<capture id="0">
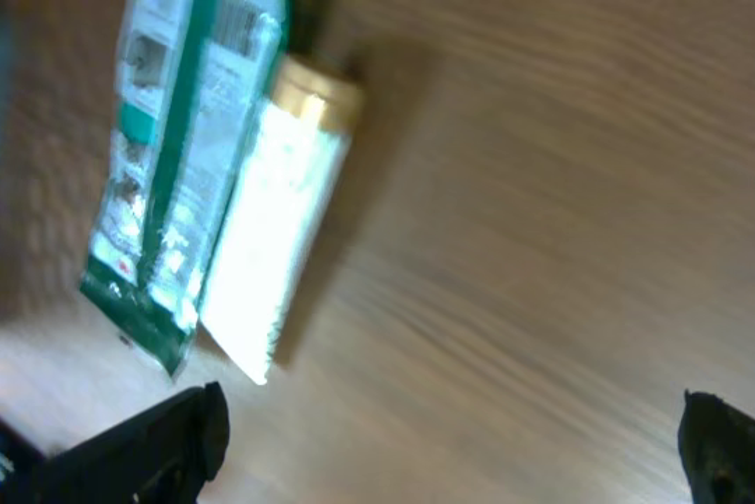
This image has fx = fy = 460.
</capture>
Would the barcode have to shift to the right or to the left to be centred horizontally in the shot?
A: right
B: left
A
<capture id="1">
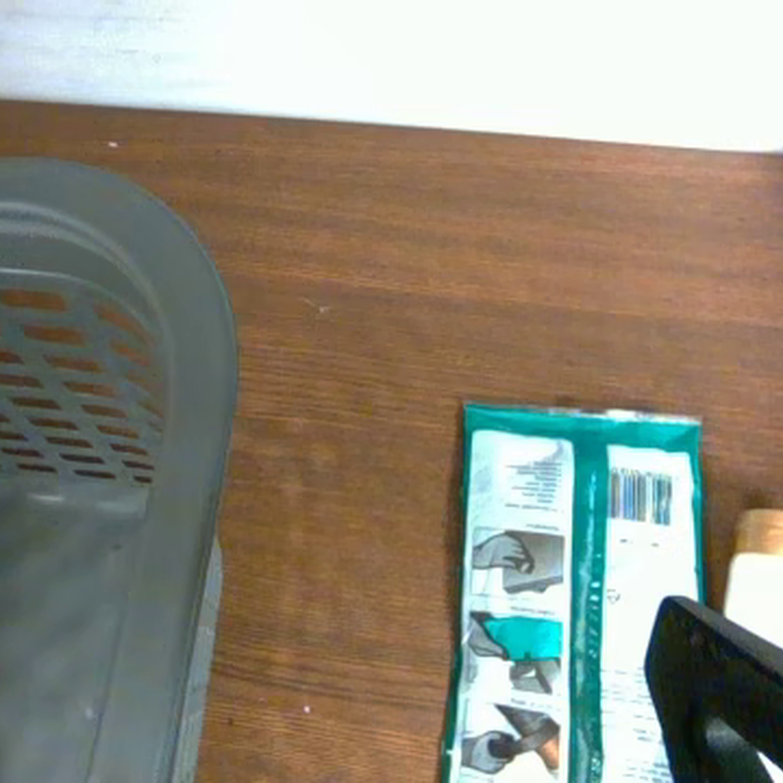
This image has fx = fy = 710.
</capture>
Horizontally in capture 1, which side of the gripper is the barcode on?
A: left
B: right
B
